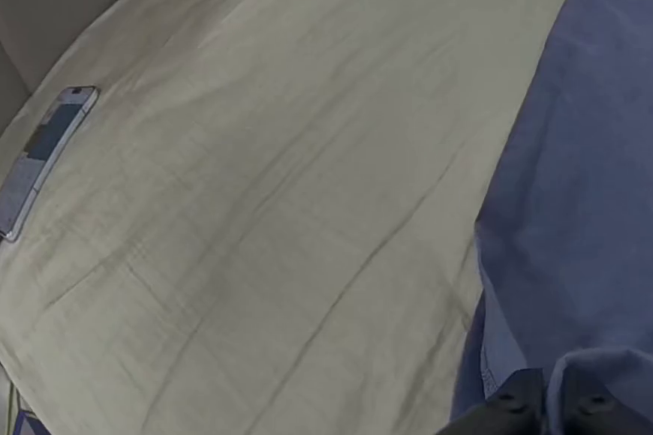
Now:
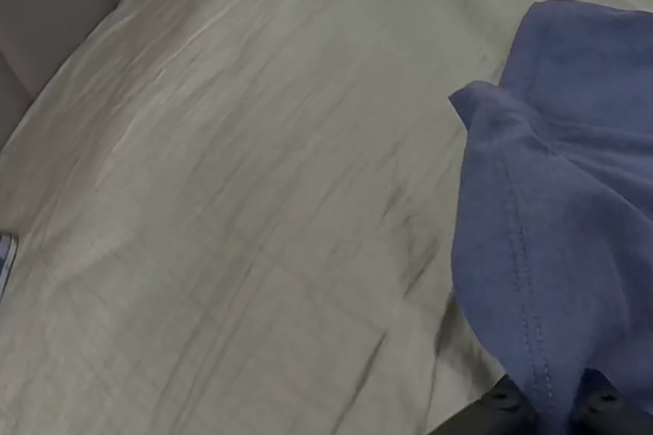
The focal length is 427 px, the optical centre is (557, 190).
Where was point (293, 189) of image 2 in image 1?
[399, 48]
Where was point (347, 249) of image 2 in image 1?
[445, 86]
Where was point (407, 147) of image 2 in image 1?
[493, 32]
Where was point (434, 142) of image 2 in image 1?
[515, 31]
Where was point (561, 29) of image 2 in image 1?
out of view
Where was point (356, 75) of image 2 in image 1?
out of view
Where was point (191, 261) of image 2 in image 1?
[300, 89]
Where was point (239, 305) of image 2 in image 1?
[345, 117]
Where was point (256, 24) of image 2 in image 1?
out of view
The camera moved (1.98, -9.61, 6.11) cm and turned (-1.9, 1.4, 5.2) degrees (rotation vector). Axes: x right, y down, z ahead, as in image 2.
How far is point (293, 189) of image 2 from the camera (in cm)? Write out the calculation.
Same point in image 1: (399, 48)
Lens distortion: too large to triangulate
Depth by eye ≈ 20.6 cm
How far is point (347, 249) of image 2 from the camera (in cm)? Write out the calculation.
Same point in image 1: (445, 86)
Lens distortion: too large to triangulate
Depth by eye ≈ 19.2 cm
